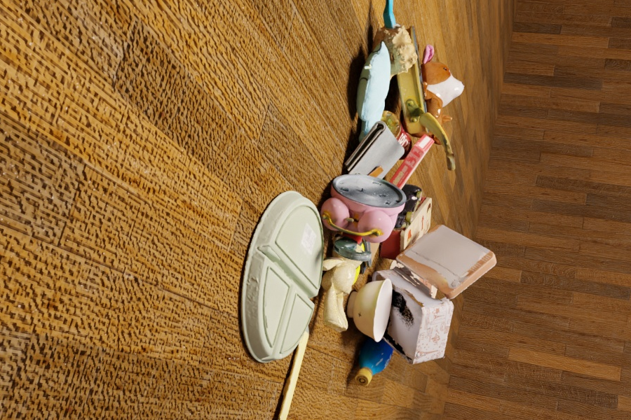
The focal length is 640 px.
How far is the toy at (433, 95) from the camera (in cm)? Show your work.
Edges: (403, 73), (443, 124)
Physical span: about 14.1 cm
Span in pixels = sqrt((443 - 403)^2 + (124 - 73)^2) = 65 px
Distance = focal length * physical span / span in pixels = 640 * 14.1 / 65 = 138.8 cm
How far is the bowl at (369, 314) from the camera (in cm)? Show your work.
Edges: (376, 280), (376, 342)
Physical span: about 11.5 cm
Span in pixels = 342 - 280 = 62 px
Distance = focal length * physical span / span in pixels = 640 * 11.5 / 62 = 118.7 cm
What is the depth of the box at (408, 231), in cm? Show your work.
Edges: (432, 200), (380, 257)
Physical span: about 16.7 cm
Span in pixels = sqrt((432 - 380)^2 + (257 - 200)^2) = 77 px
Distance = focal length * physical span / span in pixels = 640 * 16.7 / 77 = 138.8 cm
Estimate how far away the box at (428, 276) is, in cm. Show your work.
Edges: (459, 233), (394, 348)
Physical span: about 26.2 cm
Span in pixels = sqrt((459 - 394)^2 + (348 - 233)^2) = 132 px
Distance = focal length * physical span / span in pixels = 640 * 26.2 / 132 = 127.0 cm
